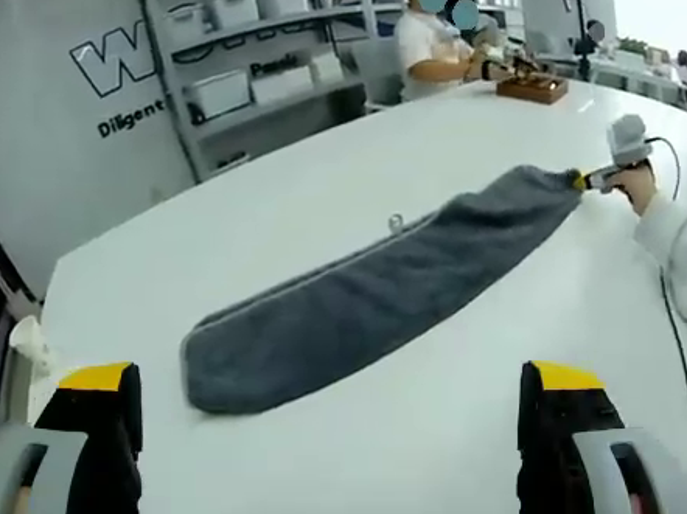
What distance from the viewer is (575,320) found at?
1.057 feet

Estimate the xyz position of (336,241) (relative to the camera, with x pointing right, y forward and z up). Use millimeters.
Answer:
(-11, 540, 25)

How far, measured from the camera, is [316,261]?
50.8 cm

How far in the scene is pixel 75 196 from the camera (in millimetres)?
1810

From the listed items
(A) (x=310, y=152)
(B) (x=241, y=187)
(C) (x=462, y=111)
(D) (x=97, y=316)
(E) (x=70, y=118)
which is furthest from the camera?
(E) (x=70, y=118)

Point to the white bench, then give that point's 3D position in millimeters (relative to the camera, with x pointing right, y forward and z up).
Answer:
(336, 486), at (-3, 245, -209)

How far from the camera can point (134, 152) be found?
6.583 feet

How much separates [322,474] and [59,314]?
0.612 m

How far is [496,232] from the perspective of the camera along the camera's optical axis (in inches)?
18.36

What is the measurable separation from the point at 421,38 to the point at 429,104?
421 millimetres

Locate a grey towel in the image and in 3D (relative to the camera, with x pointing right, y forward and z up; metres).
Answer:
[375, 298], at (0.040, 0.408, -0.052)

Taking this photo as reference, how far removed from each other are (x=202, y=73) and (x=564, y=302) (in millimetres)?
2619

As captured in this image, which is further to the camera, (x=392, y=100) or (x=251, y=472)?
(x=392, y=100)

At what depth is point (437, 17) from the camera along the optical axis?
126.9 centimetres

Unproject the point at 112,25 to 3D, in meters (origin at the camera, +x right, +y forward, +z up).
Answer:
(-1.628, 1.453, 1.592)

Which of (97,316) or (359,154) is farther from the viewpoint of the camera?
(359,154)

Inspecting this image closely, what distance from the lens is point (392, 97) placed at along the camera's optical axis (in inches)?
63.47

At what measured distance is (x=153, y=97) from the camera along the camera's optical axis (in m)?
1.914

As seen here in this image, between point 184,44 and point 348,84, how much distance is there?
1.241 m
